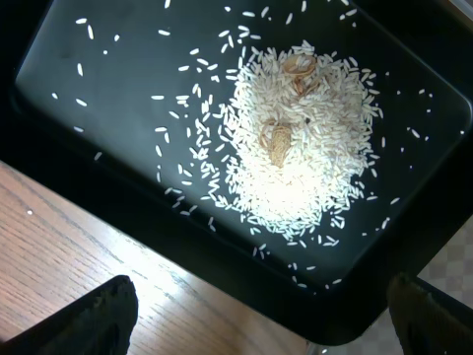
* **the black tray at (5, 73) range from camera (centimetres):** 18.3
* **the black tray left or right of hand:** left
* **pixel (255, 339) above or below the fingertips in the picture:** below
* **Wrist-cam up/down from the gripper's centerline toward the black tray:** up
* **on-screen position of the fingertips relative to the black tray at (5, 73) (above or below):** below
